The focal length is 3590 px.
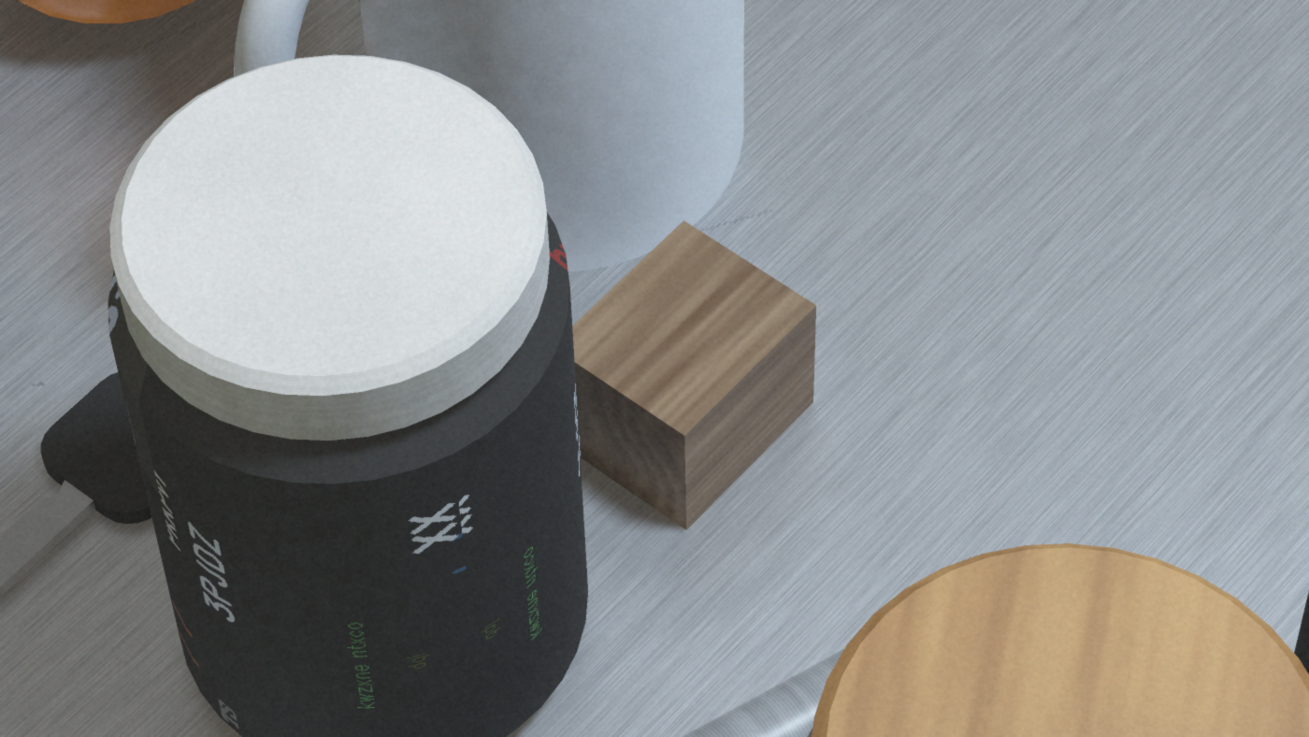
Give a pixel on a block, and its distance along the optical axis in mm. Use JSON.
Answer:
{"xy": [690, 372], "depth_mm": 612}

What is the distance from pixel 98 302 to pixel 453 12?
9.7cm

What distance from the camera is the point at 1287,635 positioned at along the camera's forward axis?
612mm

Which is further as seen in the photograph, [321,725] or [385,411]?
[321,725]

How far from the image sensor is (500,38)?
2.005ft

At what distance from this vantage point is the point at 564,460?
56.0 cm

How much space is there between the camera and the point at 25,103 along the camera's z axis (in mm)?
688

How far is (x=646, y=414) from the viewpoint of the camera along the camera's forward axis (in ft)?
2.00

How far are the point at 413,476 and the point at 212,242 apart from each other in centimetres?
4.5

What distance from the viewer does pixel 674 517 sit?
24.69 inches

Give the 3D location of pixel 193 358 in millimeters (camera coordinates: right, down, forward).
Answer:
(-66, -1, 514)

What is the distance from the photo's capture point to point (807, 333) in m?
0.62

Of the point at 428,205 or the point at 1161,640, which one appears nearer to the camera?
the point at 1161,640

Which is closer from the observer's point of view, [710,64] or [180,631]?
[180,631]

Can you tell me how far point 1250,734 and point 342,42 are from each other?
299mm

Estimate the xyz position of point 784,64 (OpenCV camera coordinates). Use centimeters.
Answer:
(2.5, -5.9, 69.1)

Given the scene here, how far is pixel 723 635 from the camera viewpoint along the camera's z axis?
2.015 feet

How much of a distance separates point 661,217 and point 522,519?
0.12 meters
